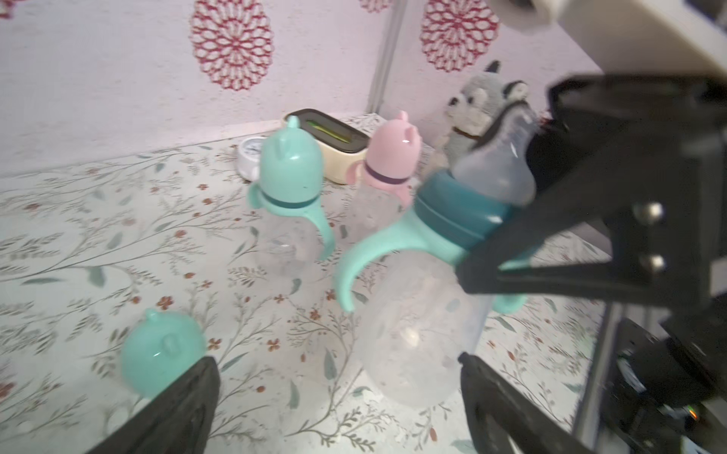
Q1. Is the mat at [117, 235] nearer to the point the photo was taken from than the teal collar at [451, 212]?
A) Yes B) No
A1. B

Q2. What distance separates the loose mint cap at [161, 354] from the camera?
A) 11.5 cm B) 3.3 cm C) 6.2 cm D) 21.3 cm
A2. D

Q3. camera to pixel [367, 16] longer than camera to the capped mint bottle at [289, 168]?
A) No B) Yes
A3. B

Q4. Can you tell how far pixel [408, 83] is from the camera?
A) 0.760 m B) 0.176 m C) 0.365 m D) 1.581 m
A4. A

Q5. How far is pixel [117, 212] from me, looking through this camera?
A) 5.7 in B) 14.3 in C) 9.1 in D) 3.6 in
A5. B

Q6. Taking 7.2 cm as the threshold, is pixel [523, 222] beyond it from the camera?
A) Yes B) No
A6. A

